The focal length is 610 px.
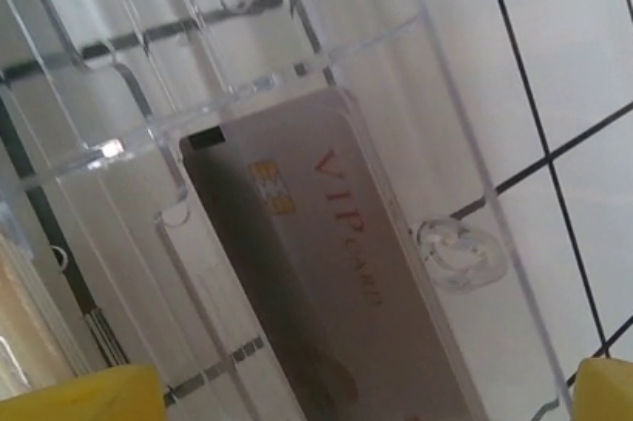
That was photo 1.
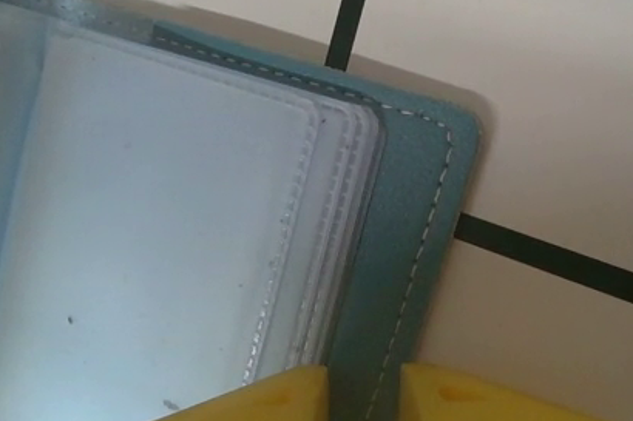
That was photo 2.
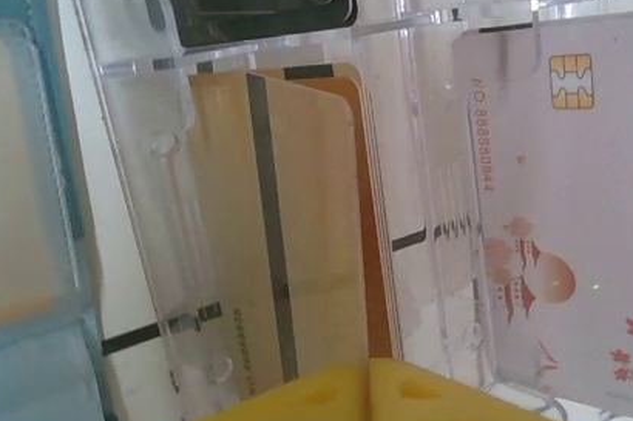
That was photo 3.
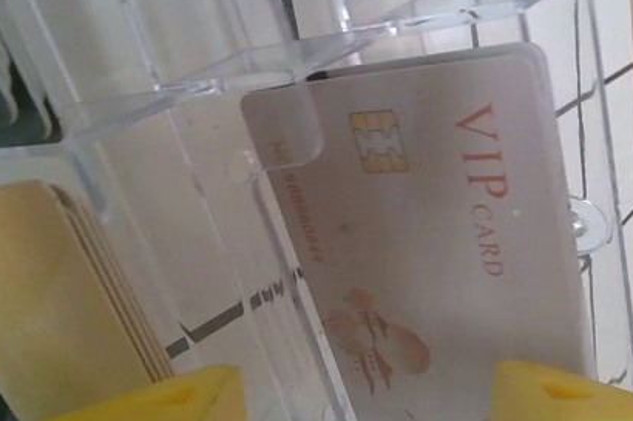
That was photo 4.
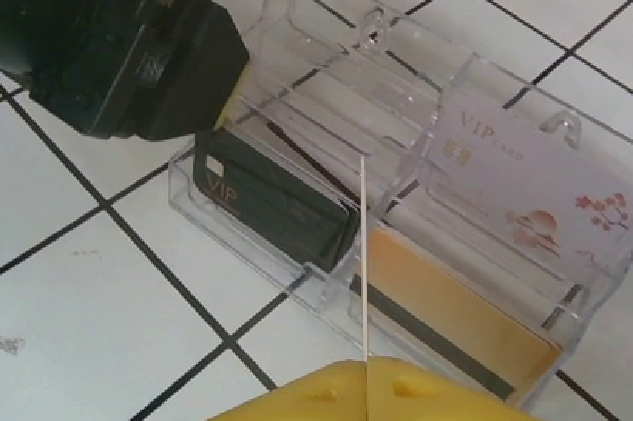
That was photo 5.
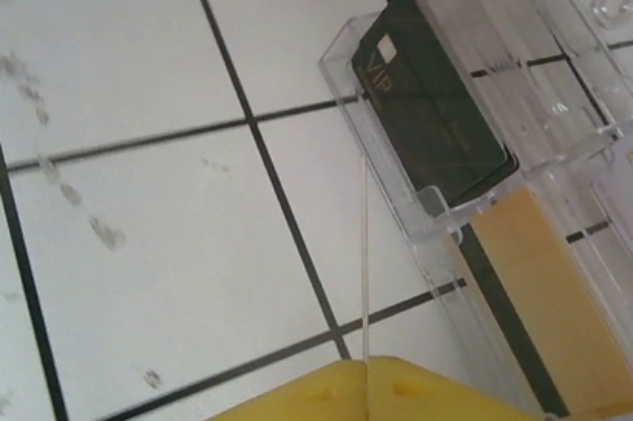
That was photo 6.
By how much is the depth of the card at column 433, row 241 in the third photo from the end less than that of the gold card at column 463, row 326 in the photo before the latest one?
16.6 cm

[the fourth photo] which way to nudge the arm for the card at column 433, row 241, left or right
right

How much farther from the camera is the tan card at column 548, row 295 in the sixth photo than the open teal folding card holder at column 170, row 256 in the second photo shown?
13.9 cm

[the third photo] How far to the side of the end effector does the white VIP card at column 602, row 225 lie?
right 5.0 cm

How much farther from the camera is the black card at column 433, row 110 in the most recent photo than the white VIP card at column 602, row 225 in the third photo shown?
13.5 cm

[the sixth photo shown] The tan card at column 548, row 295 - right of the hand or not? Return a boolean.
true

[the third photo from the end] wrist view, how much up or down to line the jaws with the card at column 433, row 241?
up 1.6 cm

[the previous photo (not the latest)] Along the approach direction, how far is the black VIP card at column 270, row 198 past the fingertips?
17.1 cm

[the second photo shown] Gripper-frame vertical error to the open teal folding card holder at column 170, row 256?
up 1.8 cm

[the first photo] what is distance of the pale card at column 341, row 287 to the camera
11.8 cm

